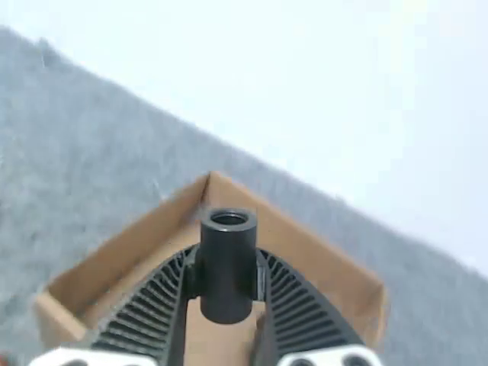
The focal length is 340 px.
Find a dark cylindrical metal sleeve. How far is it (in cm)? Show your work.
Position in the image: (224, 293)
Edges: (199, 265), (255, 266)
Apparent size = sqrt((255 - 199)**2 + (266 - 265)**2) = 56 px
True size ~ 1.9 cm
Depth = focal length * true size / apparent size = 340 * 1.9 / 56 = 11.5 cm
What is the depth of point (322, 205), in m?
0.479
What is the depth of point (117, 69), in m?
0.502
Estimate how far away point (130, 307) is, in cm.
8.9
